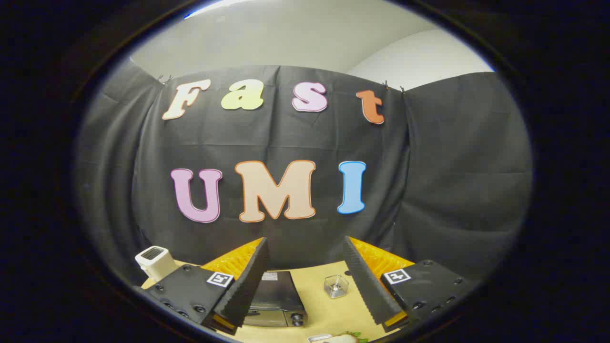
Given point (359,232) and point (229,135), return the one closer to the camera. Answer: Point (229,135).
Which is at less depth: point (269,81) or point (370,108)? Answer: Point (269,81).
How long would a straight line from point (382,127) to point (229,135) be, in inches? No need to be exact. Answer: ~35 inches.
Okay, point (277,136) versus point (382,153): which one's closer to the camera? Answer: Point (277,136).
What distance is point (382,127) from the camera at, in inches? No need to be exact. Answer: ~35 inches.
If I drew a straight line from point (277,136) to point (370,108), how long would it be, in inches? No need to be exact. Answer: ~25 inches.
